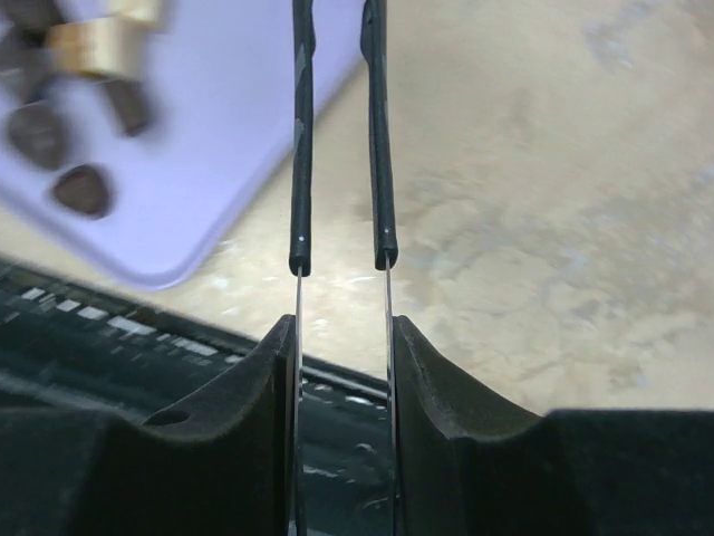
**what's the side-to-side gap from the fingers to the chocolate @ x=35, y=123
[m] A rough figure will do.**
0.16 m left, roughly.

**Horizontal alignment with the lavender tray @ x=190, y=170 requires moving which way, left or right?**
Left for the lavender tray @ x=190, y=170.

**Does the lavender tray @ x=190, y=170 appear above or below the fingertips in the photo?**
The lavender tray @ x=190, y=170 appears above the fingertips in the photo.

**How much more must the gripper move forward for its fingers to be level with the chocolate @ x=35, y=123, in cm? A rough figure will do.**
Approx. 13 cm.

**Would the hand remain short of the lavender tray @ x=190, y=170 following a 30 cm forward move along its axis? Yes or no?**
no

